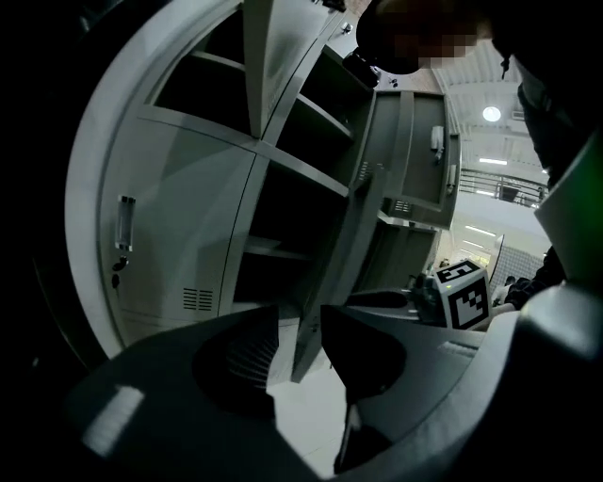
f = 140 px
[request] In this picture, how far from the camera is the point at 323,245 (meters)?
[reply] Close to 0.442 meters.
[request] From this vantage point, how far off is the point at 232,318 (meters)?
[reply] It's about 0.065 meters away.
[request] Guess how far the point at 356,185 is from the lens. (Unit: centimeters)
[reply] Estimated at 39.3 centimeters.
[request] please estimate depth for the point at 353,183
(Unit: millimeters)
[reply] The depth is 405 millimeters.
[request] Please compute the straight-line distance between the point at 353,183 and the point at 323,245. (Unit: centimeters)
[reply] It's about 21.6 centimeters.
